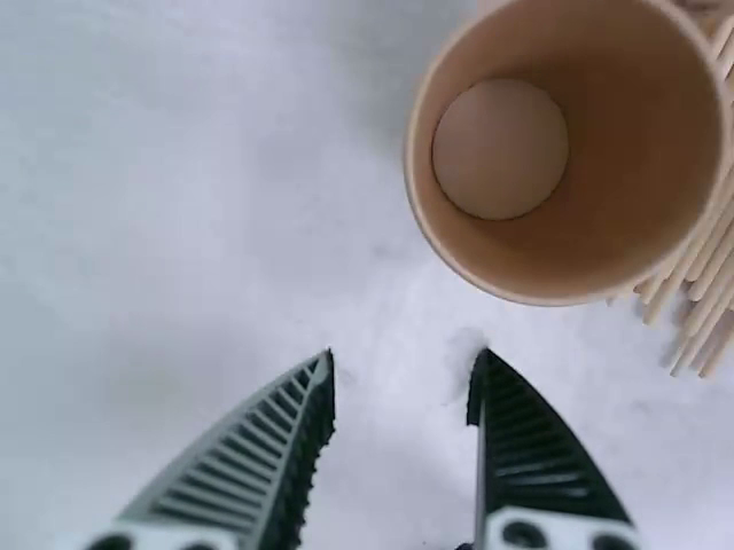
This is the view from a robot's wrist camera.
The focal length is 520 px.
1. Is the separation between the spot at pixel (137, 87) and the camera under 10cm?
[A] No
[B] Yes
[A] No
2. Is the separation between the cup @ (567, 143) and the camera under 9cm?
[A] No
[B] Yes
[A] No
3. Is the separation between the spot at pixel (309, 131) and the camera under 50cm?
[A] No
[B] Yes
[B] Yes
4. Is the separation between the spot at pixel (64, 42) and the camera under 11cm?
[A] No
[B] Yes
[A] No
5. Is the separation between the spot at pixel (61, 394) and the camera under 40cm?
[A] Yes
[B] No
[A] Yes
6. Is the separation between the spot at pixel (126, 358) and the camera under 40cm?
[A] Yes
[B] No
[A] Yes
